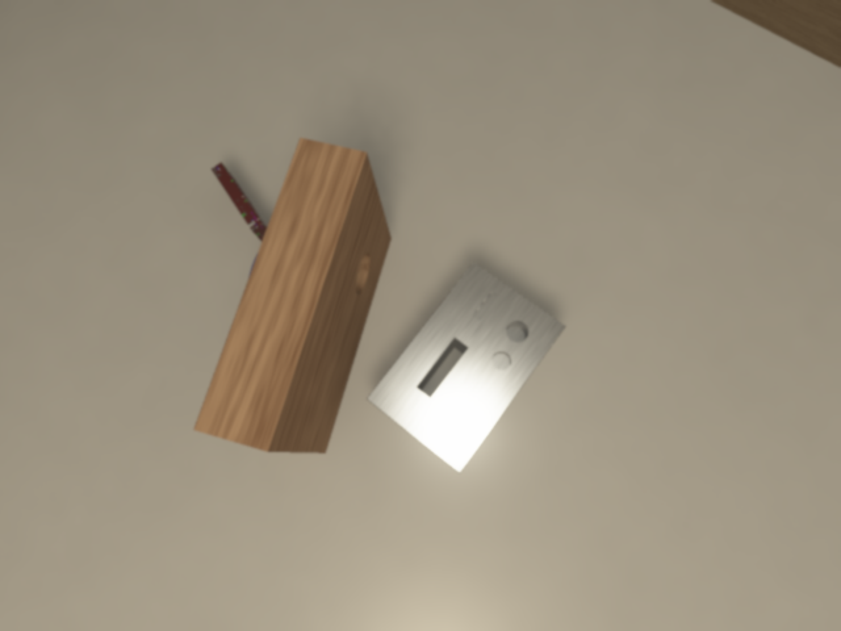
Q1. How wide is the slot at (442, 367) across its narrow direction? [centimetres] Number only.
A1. 1.2

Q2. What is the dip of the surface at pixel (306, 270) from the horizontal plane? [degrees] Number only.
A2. 0

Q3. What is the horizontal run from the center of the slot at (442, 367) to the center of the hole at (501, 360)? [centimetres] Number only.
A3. 4.0

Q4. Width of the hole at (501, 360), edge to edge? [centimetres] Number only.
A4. 1.3

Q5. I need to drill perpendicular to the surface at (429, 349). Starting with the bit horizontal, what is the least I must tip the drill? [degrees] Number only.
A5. 90

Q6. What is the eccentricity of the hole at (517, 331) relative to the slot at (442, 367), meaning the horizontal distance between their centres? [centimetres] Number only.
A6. 5.6

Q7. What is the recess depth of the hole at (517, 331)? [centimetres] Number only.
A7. 1.8

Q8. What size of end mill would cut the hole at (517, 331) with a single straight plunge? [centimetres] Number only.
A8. 1.5

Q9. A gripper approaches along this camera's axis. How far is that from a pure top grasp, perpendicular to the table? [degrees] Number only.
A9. 15

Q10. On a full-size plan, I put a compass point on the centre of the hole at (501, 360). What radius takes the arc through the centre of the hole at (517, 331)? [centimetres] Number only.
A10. 2.3

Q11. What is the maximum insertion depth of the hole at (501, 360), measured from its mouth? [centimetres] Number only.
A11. 0.7

